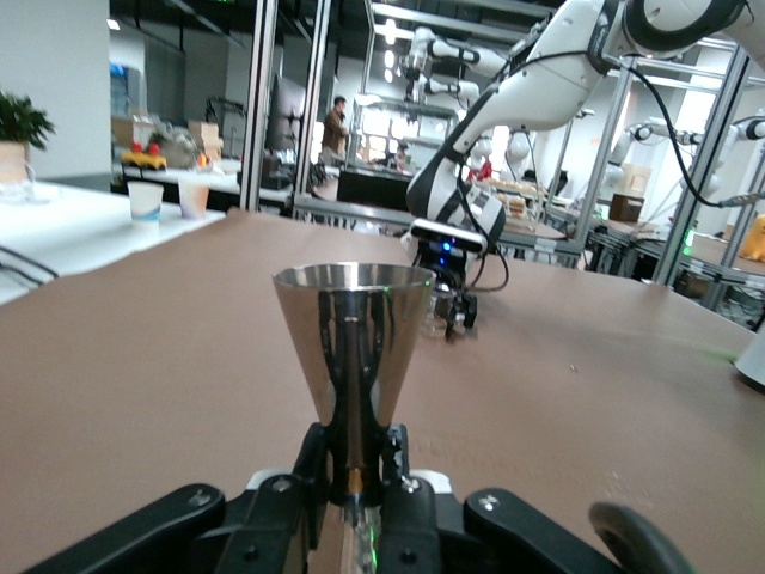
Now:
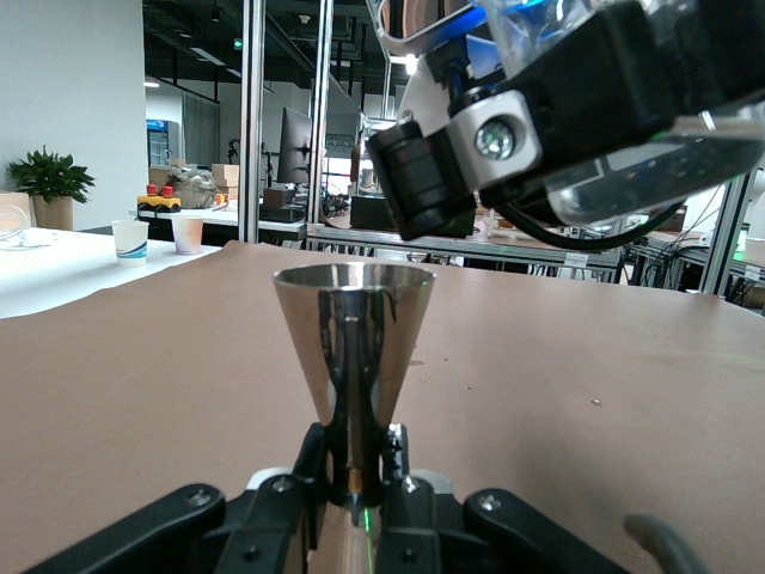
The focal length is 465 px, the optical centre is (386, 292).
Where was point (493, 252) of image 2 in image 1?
hidden
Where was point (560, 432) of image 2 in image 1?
[548, 389]
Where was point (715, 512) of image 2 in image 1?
[658, 445]
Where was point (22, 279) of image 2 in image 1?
[51, 236]
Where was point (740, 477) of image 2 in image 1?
[676, 424]
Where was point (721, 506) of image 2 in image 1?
[662, 442]
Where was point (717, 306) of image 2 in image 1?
[666, 295]
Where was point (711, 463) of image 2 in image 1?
[657, 414]
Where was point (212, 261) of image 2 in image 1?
[219, 228]
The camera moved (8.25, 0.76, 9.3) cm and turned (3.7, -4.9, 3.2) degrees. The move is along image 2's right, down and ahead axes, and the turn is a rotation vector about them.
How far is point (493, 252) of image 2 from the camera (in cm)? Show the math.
In image 1: hidden, so can't triangulate
Depth by eye: about 177.7 cm
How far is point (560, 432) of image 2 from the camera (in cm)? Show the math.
In image 1: (548, 389)
Lens distortion: small
Without the rotation = (548, 389) rotated by (-3.7, 4.9, -3.2) degrees = (603, 414)
Disparity in x = 603 - 560 = 43 px
Pixels from centre = 603 - 386 = 217 px
Depth = (focal length * move right - pixels from centre * move ahead) / disparity = (465 * 8.25 - 217 * 9.3) / 43 = (3836.25 - 2018.1) / 43 = 1818.15 / 43 = 42.3 cm
